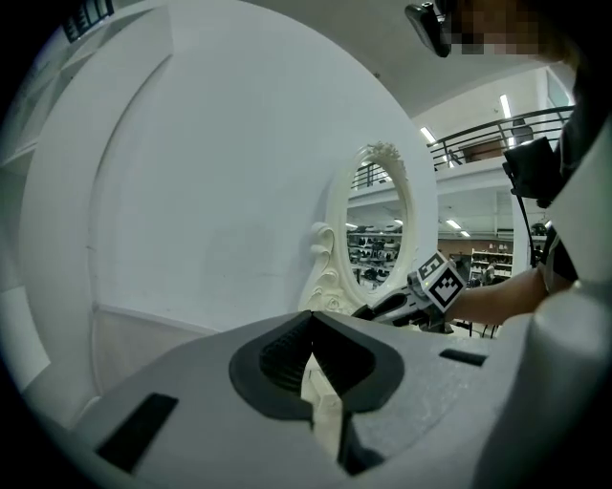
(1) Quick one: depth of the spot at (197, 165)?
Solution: 0.325 meters
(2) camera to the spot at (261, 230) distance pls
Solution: 0.412 meters
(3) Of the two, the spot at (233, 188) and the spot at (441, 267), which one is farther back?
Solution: The spot at (233, 188)
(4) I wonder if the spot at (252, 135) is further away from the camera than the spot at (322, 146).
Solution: Nope
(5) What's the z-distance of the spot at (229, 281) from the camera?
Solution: 0.378 meters
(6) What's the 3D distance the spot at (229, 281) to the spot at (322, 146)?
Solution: 0.560 meters
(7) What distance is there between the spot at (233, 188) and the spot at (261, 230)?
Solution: 0.147 meters
